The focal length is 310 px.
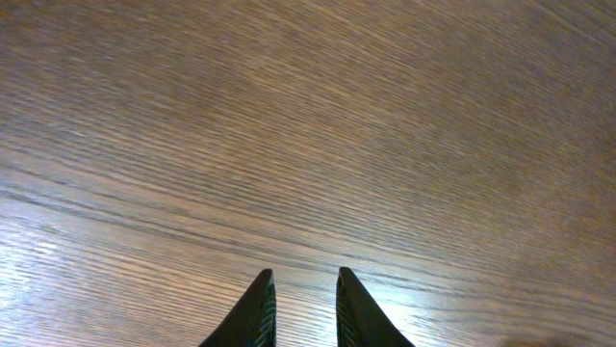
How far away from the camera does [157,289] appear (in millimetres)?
144

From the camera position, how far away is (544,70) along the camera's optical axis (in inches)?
6.22

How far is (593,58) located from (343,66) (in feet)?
0.444

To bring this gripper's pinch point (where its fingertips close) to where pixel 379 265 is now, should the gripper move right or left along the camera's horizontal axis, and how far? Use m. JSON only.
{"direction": "right", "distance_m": 0.037}

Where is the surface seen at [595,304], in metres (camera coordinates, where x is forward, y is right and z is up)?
(0.192, 0.177, -0.080)

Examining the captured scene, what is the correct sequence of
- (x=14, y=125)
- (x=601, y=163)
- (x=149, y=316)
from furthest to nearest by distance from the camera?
(x=601, y=163) → (x=149, y=316) → (x=14, y=125)

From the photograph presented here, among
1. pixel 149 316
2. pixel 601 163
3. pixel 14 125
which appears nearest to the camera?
pixel 14 125

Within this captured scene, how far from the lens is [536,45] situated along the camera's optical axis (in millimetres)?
155

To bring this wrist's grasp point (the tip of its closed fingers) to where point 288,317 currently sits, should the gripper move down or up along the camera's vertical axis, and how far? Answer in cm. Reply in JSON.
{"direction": "down", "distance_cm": 3.9}

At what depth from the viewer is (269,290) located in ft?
0.262

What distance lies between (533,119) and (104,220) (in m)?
0.214

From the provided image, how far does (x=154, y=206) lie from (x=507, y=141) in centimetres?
17.6

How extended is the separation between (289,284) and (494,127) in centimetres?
13.1

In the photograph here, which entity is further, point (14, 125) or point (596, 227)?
point (596, 227)

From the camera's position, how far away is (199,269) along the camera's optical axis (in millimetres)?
146

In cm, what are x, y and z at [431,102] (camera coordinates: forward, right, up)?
(15.1, 5.9, 3.5)

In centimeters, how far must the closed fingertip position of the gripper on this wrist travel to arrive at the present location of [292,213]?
5.6

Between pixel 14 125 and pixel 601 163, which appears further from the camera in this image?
pixel 601 163

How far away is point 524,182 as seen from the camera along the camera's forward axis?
168 millimetres

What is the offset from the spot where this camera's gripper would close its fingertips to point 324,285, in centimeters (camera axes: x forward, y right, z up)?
(6.3, 0.9, -2.3)

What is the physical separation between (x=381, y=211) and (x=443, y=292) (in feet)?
0.202

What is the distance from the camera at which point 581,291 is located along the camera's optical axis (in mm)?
188

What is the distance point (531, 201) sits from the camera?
0.171 m

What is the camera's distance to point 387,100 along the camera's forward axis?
0.483 ft

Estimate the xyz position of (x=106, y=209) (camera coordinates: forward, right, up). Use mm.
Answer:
(135, -88, -15)

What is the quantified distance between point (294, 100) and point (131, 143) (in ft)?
0.236

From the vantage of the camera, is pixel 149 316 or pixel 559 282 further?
pixel 559 282
